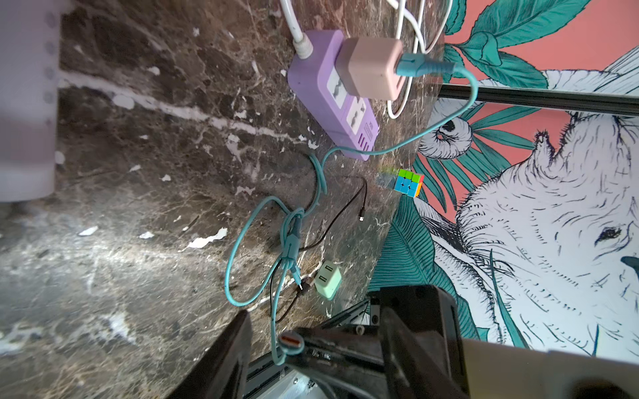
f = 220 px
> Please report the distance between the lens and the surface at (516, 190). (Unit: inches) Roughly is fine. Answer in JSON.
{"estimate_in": 26}
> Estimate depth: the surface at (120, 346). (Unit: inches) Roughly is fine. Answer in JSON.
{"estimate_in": 5}
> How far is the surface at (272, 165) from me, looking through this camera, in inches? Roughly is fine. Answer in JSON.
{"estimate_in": 8}
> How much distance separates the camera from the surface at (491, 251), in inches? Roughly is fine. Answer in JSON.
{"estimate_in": 25}
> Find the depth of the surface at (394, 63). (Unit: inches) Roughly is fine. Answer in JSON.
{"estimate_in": 6}
